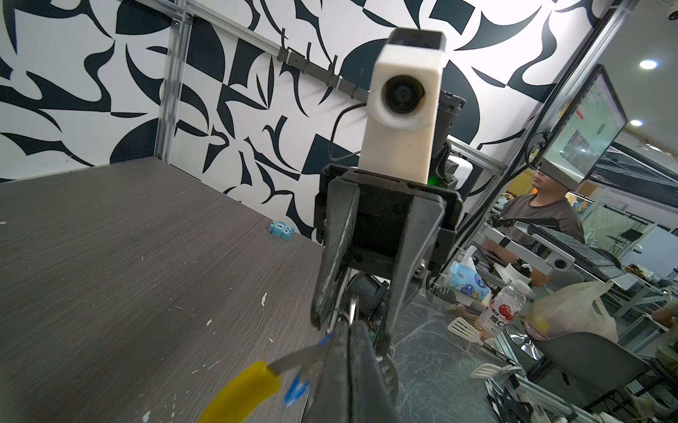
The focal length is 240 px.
**Question:** distance from camera to the surface at x=77, y=236?
**Answer:** Maybe 44.8 cm.

**Question:** Check whether the surface at x=196, y=47 lies at a greater depth than the surface at x=431, y=73. Answer yes or no.
**Answer:** yes

**Question:** For the surface at x=289, y=94 and the surface at x=398, y=159, which is farther from the camera?
**Answer:** The surface at x=289, y=94.

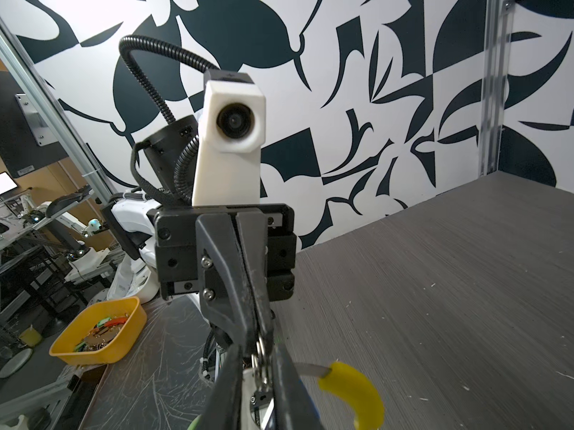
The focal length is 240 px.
**Question:** distance from camera to the surface at x=196, y=186?
**Answer:** Maybe 15.4 cm.

**Question:** Check whether the surface at x=118, y=75 lies at a greater depth than the surface at x=247, y=200. Answer yes or no.
**Answer:** yes

**Question:** For the surface at x=213, y=273 and the surface at x=38, y=157, which is farther from the camera?
**Answer:** The surface at x=38, y=157.

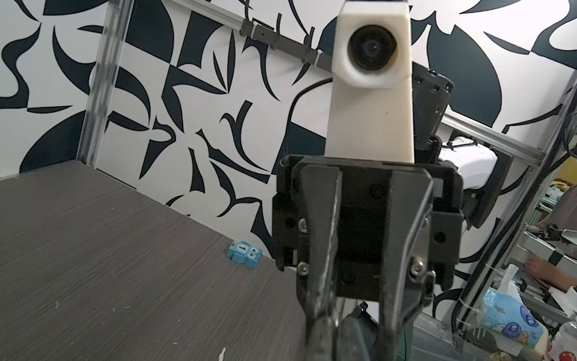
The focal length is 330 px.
**Question:** distance from camera to the surface at x=485, y=102?
**Answer:** Maybe 65.6 cm.

**Question:** Check whether the surface at x=56, y=119 lies at a greater depth than the surface at x=518, y=154. Answer yes or no.
**Answer:** yes

**Question:** For the surface at x=302, y=15 and the surface at x=66, y=147, which is farther from the camera?
**Answer:** The surface at x=66, y=147.

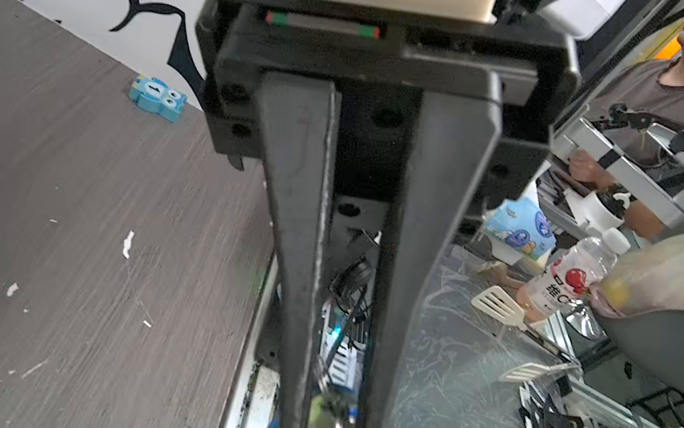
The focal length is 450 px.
**Question:** distance from camera to the surface at x=292, y=281?
**Answer:** Maybe 9.7 cm.

**Question:** Check whether the surface at x=253, y=344 lies at a greater depth than the surface at x=566, y=303. Answer yes or no.
**Answer:** no

**Question:** For the surface at x=674, y=337 and the surface at x=461, y=16, which is farther from the camera?
**Answer:** The surface at x=674, y=337.

